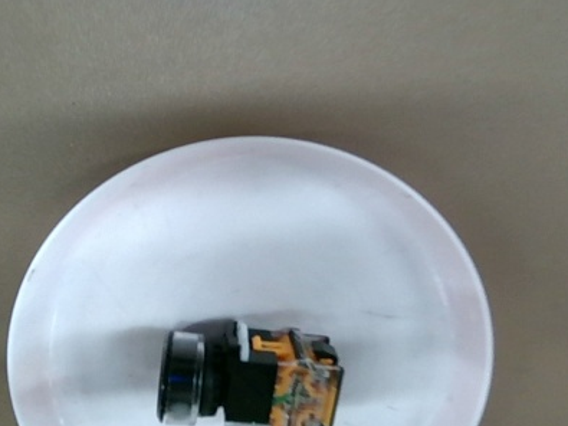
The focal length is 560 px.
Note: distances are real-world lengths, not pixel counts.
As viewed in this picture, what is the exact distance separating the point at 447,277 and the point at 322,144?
0.230ft

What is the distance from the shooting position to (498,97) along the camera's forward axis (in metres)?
0.212

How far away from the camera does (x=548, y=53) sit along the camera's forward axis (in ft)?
0.690

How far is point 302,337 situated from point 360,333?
2.5cm

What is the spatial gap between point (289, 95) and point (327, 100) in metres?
0.014

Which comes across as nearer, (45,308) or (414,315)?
(45,308)

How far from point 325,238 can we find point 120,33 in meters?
0.104

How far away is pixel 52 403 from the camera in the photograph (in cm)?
21.4

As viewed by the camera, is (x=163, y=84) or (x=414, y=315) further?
(x=414, y=315)

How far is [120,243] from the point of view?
20.7cm

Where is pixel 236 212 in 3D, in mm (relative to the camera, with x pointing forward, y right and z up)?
(210, -18, 0)

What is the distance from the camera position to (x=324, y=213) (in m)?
0.212

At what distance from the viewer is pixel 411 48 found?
0.206m

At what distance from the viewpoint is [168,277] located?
21.4 cm

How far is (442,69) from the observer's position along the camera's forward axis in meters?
0.208

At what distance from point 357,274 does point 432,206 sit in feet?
0.129

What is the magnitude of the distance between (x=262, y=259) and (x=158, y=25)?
92mm

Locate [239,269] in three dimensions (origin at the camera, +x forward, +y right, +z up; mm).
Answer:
(216, -18, -22)

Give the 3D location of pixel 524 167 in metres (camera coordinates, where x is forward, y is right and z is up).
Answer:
(0.219, 0.093, 0.017)

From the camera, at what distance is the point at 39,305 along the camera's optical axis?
0.201 metres

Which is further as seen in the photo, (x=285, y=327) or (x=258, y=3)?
(x=285, y=327)
